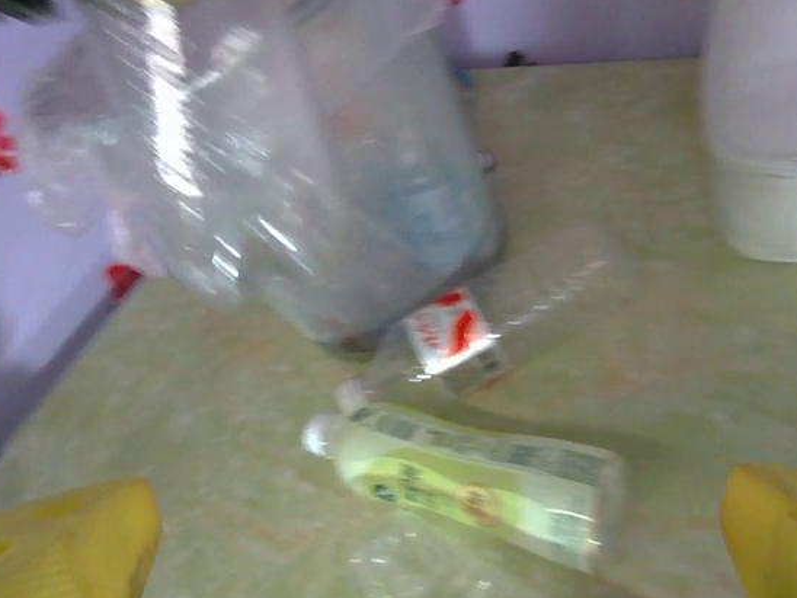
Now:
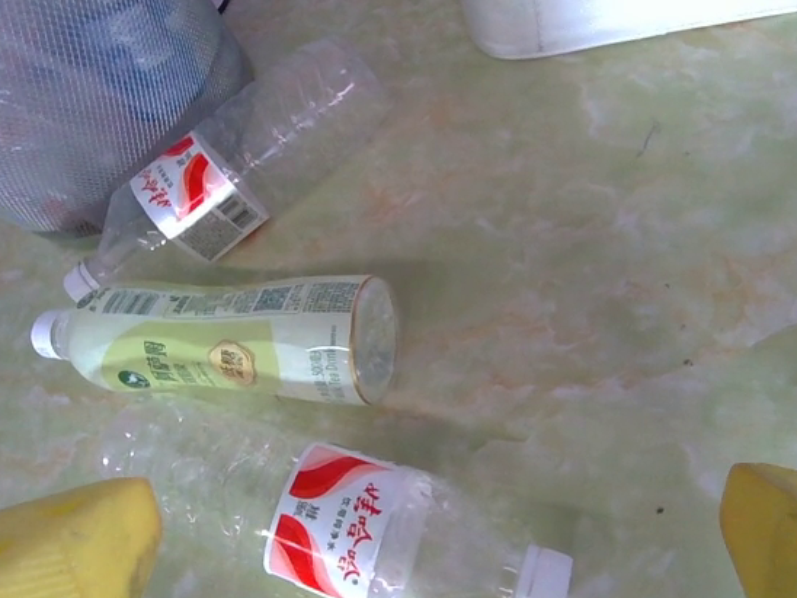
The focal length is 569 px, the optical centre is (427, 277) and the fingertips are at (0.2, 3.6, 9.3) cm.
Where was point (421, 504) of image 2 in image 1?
out of view
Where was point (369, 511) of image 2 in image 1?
out of view
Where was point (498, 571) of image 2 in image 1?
out of view
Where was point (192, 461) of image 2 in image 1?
[416, 578]
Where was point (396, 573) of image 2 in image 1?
out of view
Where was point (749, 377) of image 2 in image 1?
out of view
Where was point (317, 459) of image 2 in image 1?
out of view
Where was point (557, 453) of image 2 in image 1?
out of view
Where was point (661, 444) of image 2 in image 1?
out of view
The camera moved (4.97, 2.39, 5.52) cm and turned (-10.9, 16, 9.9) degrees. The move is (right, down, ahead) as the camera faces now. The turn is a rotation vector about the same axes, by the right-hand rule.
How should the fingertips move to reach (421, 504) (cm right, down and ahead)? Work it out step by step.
In image 1: out of view, so can't triangulate
Depth by eye ≈ 23.1 cm
Right of the camera = (x - centre x) · depth / focal length = (421 - 427) · 23.1 / 569 = -0.2 cm
Down from the camera = (y - centre y) · depth / focal length = (504 - 277) · 23.1 / 569 = 9.2 cm
From the fingertips = (right, down, depth) - fingertips = (-0.2, 9.2, 23.1) - (0.2, 3.6, 9.3) = (-0.4, 5.6, 13.8) cm
Between the fingers? no
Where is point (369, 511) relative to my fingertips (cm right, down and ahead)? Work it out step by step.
In image 1: out of view, so can't triangulate
Depth by eye ≈ 22.9 cm
Right of the camera = (x - centre x) · depth / focal length = (369 - 427) · 22.9 / 569 = -2.3 cm
Down from the camera = (y - centre y) · depth / focal length = (511 - 277) · 22.9 / 569 = 9.4 cm
From the fingertips = (right, down, depth) - fingertips = (-2.3, 9.4, 22.9) - (0.2, 3.6, 9.3) = (-2.5, 5.8, 13.6) cm
Between the fingers? no
